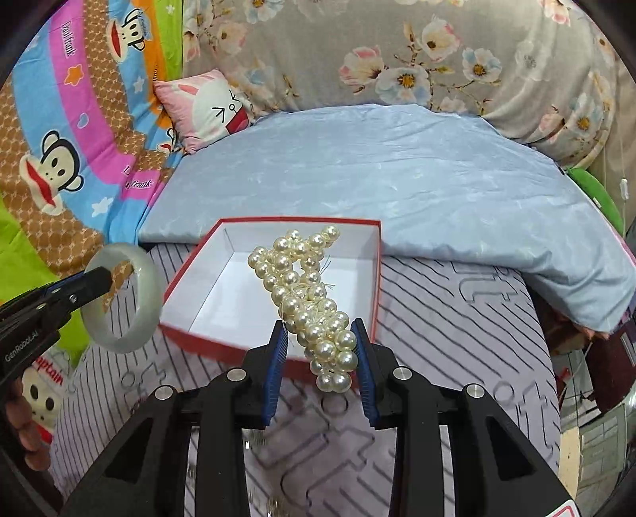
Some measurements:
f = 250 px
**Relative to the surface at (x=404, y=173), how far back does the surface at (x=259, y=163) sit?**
The offset in depth of the surface at (x=259, y=163) relative to the surface at (x=404, y=173) is 10.2 cm.

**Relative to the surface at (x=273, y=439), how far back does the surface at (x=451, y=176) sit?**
The offset in depth of the surface at (x=451, y=176) relative to the surface at (x=273, y=439) is 24.4 cm.

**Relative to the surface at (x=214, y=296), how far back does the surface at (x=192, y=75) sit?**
The offset in depth of the surface at (x=192, y=75) relative to the surface at (x=214, y=296) is 38.3 cm.

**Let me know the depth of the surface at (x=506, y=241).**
The camera depth at the surface at (x=506, y=241) is 29.0 cm.

